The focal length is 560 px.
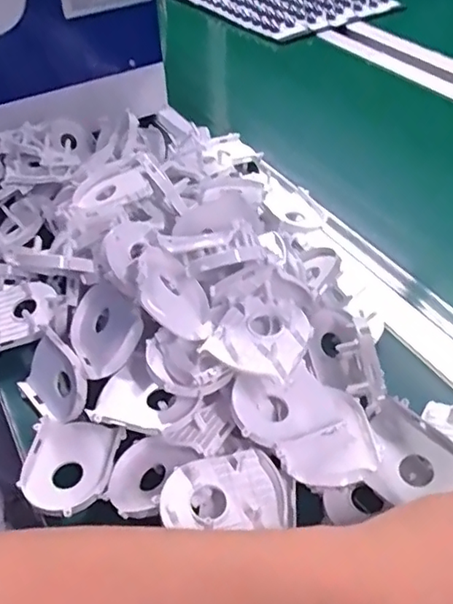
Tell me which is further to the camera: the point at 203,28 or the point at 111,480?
the point at 203,28

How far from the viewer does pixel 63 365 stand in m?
0.481

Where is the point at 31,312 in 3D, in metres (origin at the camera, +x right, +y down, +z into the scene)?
(-0.182, 0.010, 0.520)

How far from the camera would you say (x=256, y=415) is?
0.415m

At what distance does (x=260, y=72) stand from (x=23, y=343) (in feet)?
3.100

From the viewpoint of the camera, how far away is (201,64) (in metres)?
1.249

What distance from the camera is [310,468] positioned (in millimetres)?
393

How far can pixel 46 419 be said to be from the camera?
17.96 inches

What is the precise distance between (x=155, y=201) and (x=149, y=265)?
141 millimetres

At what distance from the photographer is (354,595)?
301 mm

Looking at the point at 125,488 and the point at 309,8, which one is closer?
the point at 125,488

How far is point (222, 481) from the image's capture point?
0.385 m

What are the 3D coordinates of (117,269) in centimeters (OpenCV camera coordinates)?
(-8.5, -2.5, 43.7)

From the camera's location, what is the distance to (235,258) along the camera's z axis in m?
0.410

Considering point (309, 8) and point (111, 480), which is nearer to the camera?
point (111, 480)

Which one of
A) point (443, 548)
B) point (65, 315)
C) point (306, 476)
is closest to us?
point (443, 548)

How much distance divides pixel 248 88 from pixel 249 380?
103.2 centimetres

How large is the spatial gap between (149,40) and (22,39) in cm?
16.4

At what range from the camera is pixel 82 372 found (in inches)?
18.09

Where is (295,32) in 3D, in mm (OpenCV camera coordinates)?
(128, -502, 1036)

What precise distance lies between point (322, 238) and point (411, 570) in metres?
0.357

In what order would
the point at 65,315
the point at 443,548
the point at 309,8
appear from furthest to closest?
the point at 309,8 → the point at 65,315 → the point at 443,548
